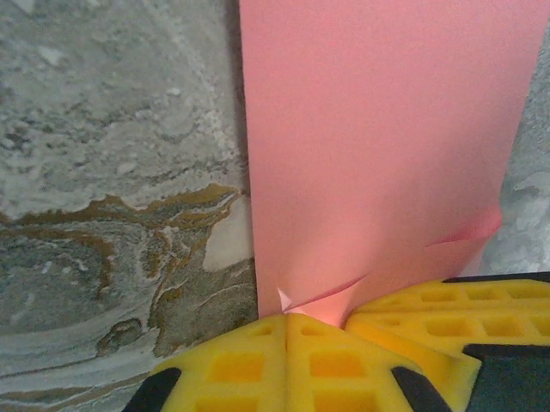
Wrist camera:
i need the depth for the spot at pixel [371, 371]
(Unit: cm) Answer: Looks like 6.1 centimeters.
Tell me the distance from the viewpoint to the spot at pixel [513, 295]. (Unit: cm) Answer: Looks like 10.0 centimeters.
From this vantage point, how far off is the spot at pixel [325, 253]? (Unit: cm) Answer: Somewhere near 9.0 centimeters.
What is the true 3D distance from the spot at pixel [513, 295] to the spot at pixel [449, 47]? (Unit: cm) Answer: Roughly 7.4 centimeters.
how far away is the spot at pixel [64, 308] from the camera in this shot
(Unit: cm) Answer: Roughly 6.2 centimeters from the viewpoint.
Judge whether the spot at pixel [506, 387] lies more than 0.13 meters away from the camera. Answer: No.
